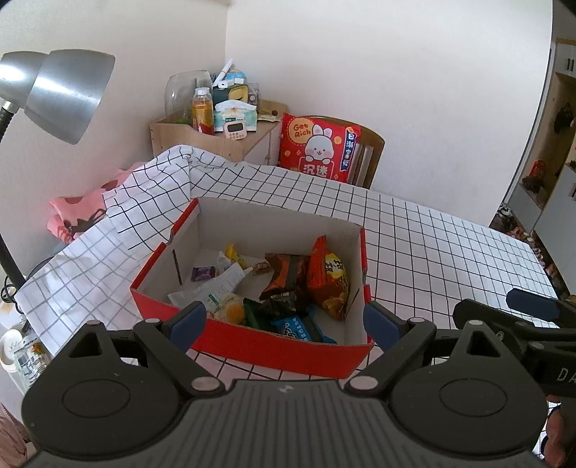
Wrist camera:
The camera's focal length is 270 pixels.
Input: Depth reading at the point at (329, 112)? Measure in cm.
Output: 117.1 centimeters
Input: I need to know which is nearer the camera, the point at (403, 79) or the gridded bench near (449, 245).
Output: The gridded bench near (449, 245)
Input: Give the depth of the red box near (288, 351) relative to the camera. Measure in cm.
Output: 28.6 centimeters
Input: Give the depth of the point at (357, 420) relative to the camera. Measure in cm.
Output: 4.7 centimeters
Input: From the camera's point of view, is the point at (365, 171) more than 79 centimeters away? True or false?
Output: True
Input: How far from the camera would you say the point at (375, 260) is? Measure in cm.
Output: 51.2 centimeters
